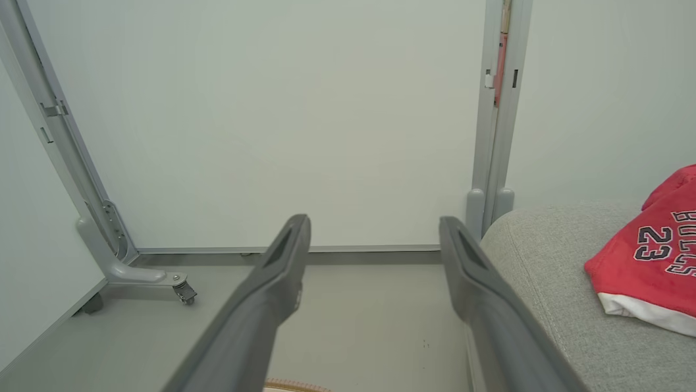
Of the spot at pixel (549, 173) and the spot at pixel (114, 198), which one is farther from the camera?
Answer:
the spot at pixel (114, 198)
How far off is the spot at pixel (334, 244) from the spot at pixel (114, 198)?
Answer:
0.603 m
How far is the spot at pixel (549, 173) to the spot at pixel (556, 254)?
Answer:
0.429 m
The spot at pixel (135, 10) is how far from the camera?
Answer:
0.663 m
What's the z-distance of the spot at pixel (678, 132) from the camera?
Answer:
0.623 m
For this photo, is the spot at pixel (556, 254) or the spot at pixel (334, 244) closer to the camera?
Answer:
the spot at pixel (556, 254)
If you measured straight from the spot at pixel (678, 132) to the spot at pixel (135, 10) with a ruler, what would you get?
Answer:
1.158 m
